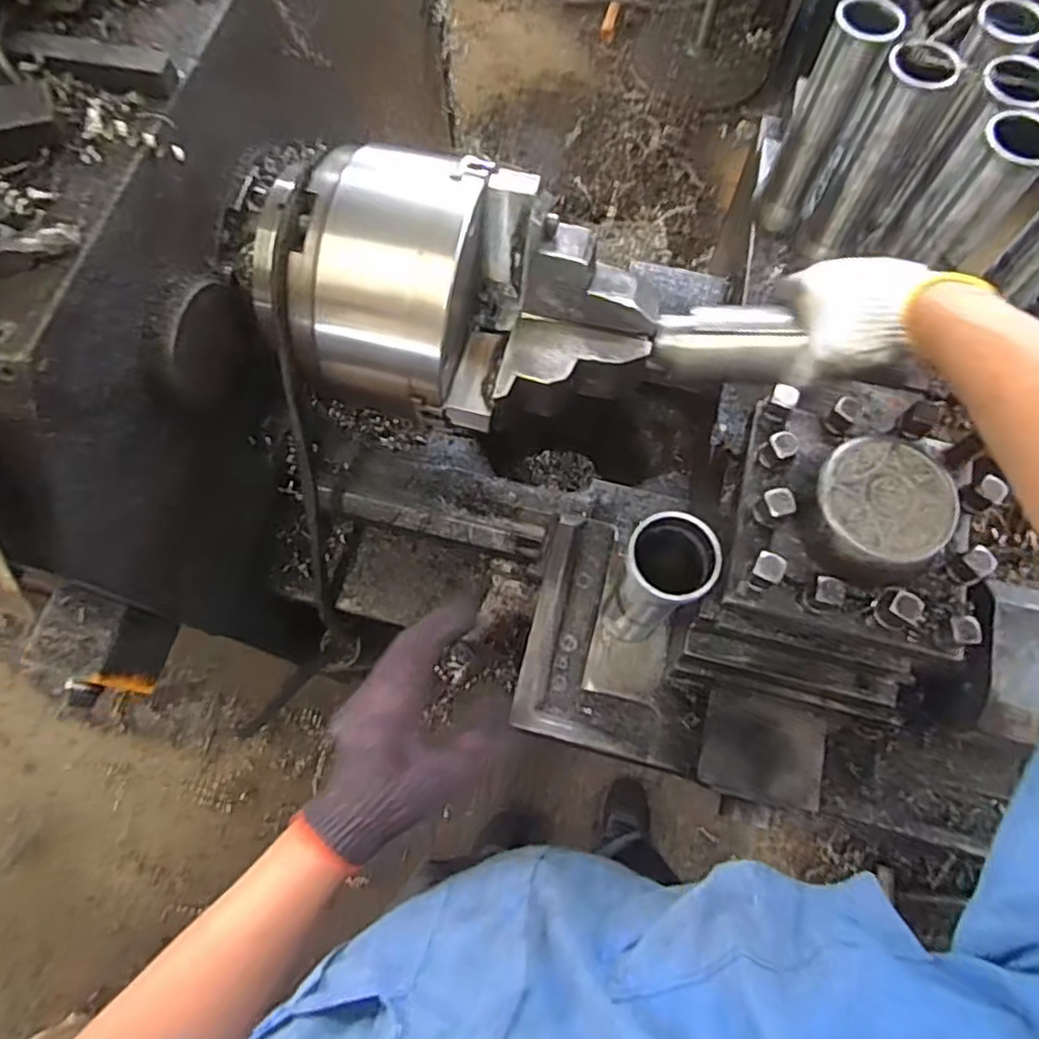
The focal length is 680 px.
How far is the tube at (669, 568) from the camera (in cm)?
52.7
